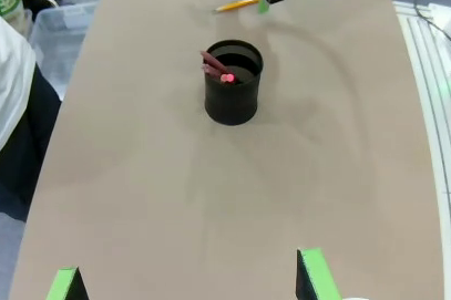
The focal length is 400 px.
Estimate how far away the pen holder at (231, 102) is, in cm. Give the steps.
Actual size ~ 12.4 cm
Edge pixels: (226, 124), (237, 40)
Size in pixels = sqrt((237 - 226)**2 + (124 - 40)**2) = 85 px
Depth = focal length * actual size / size in pixels = 400 * 12.4 / 85 = 58.4 cm
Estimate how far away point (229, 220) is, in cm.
53.1
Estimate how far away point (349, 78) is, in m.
0.627
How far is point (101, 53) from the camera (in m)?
0.684
